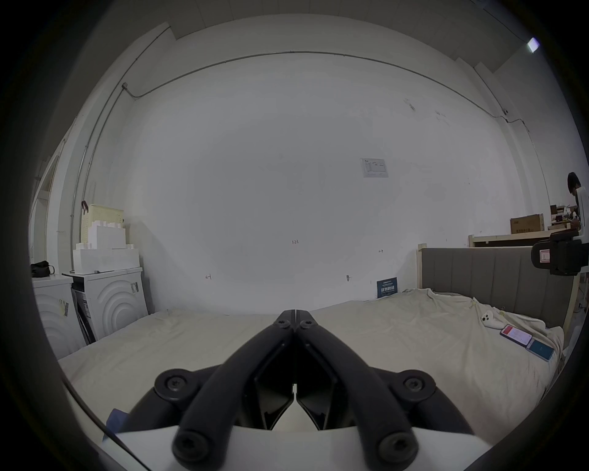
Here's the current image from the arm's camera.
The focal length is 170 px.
**Under 90 centimeters from the camera, point (159,189)? Reply YES or NO.**
NO

**What's the camera depth reading for point (258,282)?**
112.4 centimeters

**How far does point (177,216) lie from the point of view of this shot?**
114.0 centimeters

**What is the depth value of point (201,241)?**
113.4 centimeters

**Range to point (236,220)?**
114.6 centimeters

**In this photo, does point (401,267) lie less than 200 centimeters from the point the shot was taken from? Reply YES or NO.**
YES

